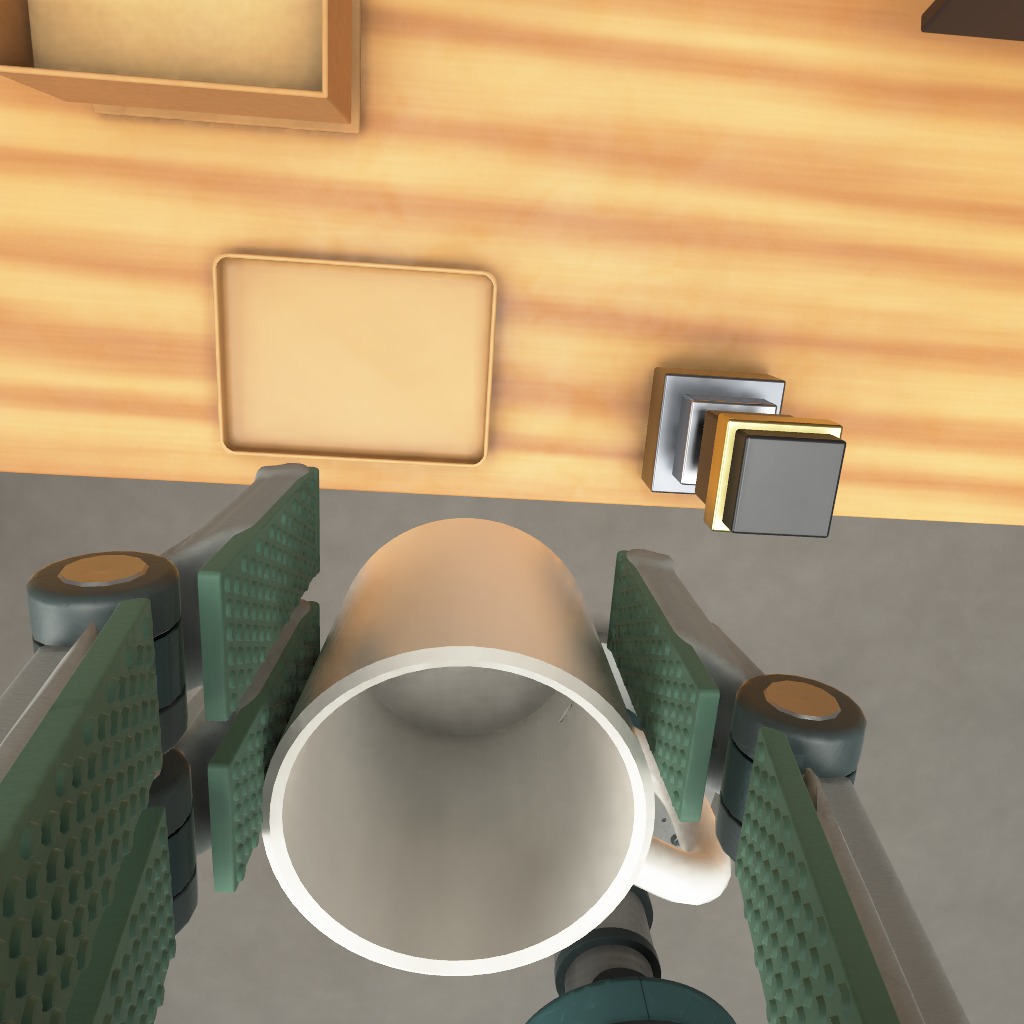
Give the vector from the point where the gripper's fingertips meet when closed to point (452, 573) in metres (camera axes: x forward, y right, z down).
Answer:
(0.003, -0.003, -0.013)

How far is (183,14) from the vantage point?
1.307 ft

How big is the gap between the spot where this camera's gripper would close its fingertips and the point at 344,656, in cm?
3.0

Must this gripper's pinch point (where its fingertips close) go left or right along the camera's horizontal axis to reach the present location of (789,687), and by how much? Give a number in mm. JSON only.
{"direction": "right", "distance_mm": 55}

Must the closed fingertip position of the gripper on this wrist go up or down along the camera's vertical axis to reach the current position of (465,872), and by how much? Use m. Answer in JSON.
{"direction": "down", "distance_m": 0.058}

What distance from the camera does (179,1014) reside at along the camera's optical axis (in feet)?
5.449

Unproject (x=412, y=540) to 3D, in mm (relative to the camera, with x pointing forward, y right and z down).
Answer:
(207, -26, 7)

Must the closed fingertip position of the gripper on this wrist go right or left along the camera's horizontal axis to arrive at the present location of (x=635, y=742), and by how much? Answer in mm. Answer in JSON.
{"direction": "right", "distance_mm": 33}

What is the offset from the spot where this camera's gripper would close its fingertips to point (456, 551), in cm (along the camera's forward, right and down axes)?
(1.8, -0.3, -1.7)

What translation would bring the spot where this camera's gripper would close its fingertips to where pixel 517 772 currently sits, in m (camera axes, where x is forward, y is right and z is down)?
(0.042, 0.012, 0.045)

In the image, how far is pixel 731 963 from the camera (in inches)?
66.23

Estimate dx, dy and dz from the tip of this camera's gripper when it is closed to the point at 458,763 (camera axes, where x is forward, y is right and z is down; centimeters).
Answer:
(5.1, -0.5, 4.5)

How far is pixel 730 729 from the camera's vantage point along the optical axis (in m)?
0.139

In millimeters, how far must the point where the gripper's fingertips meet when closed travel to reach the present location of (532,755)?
63

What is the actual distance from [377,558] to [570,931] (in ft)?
0.330

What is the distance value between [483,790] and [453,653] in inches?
3.45

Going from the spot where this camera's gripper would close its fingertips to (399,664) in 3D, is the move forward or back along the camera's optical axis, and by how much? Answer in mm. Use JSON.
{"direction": "back", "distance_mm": 33}

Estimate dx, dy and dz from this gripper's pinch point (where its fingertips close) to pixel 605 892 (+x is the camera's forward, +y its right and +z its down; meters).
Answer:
(-0.014, 0.029, 0.050)

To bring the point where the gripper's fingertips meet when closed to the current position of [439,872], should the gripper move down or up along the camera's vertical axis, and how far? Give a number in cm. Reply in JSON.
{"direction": "down", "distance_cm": 5.8}
